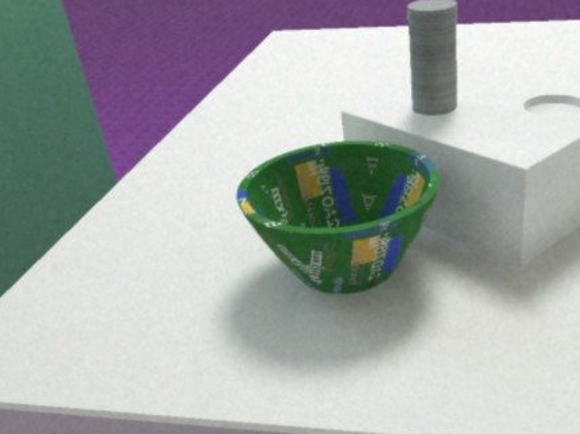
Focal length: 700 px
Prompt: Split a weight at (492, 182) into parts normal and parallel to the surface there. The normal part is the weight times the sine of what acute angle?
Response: 0°

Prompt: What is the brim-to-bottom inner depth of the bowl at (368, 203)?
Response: 1.8 in

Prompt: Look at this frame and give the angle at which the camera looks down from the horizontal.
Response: 28°

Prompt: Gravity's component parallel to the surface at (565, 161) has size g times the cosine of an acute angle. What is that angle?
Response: 0°

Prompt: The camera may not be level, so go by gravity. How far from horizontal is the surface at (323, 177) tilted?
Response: 66°

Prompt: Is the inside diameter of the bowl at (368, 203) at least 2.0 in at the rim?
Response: yes

